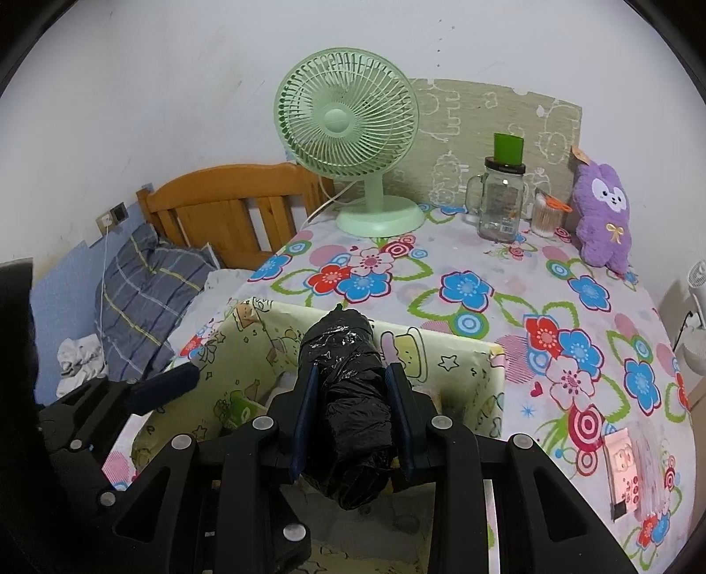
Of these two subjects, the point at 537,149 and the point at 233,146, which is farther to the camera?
the point at 233,146

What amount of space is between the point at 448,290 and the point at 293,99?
35.1 cm

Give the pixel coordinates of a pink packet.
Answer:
(627, 468)

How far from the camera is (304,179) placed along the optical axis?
0.593 m

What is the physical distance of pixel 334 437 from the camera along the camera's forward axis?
3.30 inches

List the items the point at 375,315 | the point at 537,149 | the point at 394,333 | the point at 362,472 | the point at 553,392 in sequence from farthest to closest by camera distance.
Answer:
the point at 537,149 → the point at 375,315 → the point at 553,392 → the point at 394,333 → the point at 362,472

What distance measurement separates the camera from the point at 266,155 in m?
0.625

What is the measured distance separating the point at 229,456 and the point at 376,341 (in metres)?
0.129

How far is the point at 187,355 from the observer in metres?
0.301

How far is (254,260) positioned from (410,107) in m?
0.714

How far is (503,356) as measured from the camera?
14.2 centimetres

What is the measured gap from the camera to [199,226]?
86.5cm

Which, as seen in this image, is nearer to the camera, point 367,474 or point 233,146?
point 367,474

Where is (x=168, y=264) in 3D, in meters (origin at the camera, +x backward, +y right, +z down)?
(-0.796, -0.642, -0.134)

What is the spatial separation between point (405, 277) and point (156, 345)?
72.1cm

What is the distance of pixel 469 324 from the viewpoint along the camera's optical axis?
0.955 feet

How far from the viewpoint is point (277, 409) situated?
0.087 metres

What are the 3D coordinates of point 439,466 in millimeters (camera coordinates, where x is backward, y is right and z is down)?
(-63, 25, 46)
